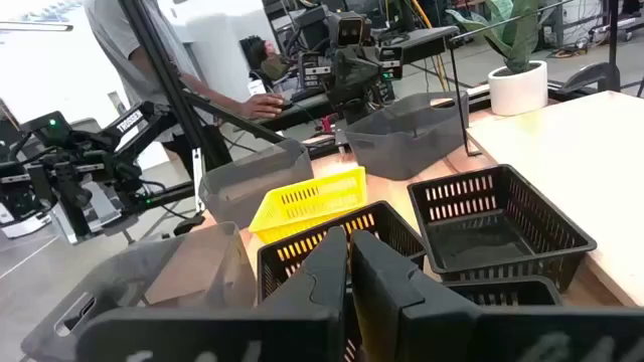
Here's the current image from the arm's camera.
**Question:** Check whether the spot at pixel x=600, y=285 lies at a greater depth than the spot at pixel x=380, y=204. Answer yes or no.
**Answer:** no

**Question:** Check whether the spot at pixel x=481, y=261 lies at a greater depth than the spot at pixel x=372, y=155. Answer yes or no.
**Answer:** no

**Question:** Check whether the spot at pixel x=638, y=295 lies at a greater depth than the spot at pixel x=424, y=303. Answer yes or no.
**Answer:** yes

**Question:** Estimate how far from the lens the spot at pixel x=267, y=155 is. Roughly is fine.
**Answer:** That's 61 cm.

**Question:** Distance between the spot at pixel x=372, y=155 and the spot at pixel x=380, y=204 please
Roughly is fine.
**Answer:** ~20 cm

